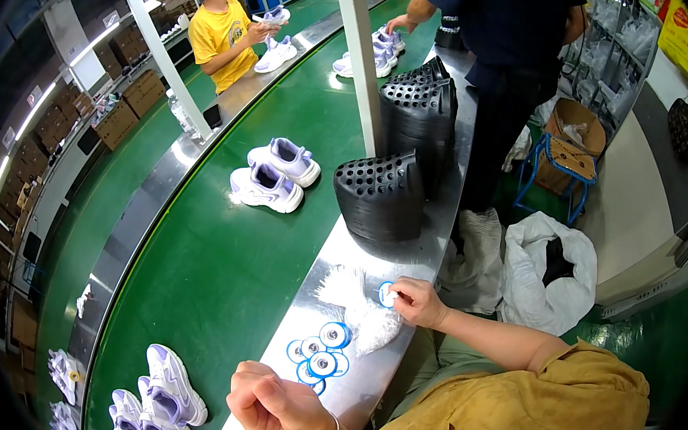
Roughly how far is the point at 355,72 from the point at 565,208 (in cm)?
155.9

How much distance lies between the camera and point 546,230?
3.004 ft

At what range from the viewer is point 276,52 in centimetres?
92.9

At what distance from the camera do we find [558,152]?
2.584ft

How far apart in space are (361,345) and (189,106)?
0.867 meters

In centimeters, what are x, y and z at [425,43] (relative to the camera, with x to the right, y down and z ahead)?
(36.3, -76.1, 90.2)

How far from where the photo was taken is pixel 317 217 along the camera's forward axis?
1.908 ft

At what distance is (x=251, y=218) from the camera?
62.7 centimetres

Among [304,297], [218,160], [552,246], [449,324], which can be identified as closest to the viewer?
[449,324]

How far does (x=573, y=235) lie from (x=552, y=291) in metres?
0.276

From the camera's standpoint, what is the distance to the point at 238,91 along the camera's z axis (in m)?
1.009

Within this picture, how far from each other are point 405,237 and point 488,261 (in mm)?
624

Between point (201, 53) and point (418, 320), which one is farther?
point (201, 53)

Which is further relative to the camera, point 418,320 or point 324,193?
point 324,193

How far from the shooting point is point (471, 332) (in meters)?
0.348

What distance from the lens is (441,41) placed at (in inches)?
33.93

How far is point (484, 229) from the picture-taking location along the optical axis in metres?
0.980

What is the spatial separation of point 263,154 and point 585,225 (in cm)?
163.9

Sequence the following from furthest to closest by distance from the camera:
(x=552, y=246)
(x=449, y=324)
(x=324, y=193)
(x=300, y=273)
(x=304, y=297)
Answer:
(x=552, y=246), (x=324, y=193), (x=300, y=273), (x=304, y=297), (x=449, y=324)

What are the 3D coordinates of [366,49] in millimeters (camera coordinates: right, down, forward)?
(31, -224, 292)

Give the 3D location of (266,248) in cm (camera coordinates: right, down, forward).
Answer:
(-18.3, 8.2, 57.8)

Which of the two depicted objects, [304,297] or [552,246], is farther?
[552,246]

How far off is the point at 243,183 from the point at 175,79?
1.440 ft
